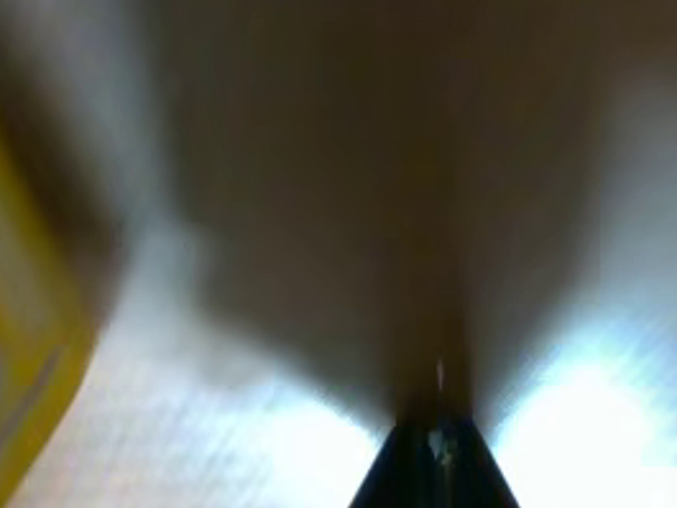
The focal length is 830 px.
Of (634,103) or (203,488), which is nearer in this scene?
(634,103)

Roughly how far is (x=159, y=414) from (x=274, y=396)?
0.013 meters

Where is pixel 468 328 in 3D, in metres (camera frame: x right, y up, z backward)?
(0.013, -0.007, -0.083)

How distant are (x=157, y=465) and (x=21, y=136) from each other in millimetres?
41

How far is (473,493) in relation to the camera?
0.247 ft

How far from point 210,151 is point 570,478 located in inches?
2.09

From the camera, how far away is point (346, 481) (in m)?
0.097

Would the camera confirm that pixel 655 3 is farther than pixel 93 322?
No

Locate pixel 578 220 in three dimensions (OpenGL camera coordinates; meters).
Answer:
(0.022, 0.003, -0.075)

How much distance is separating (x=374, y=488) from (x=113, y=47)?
46mm

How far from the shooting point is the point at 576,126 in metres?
0.071

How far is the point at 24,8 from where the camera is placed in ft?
0.238

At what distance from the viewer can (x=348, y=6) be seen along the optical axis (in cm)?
6.8

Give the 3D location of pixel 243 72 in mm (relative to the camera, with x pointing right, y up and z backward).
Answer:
(-8, 16, -73)

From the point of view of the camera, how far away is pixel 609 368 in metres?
0.084

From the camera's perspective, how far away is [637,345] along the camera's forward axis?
0.082 metres

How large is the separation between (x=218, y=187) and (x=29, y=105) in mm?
18

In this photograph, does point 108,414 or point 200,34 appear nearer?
point 200,34

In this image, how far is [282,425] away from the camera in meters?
0.094

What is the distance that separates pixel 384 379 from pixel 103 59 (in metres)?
0.042

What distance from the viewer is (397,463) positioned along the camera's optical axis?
83 millimetres
